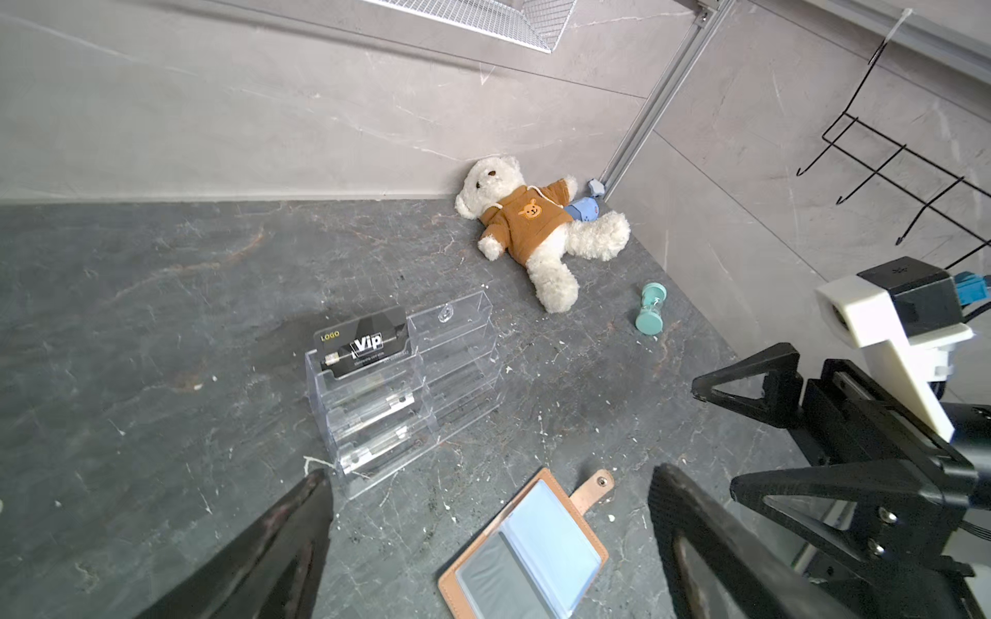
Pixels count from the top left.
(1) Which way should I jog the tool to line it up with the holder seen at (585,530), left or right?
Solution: right
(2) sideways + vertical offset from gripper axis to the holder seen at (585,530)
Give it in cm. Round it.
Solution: 10 right; 30 down
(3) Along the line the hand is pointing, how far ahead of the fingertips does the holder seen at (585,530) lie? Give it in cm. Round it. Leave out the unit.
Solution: 17
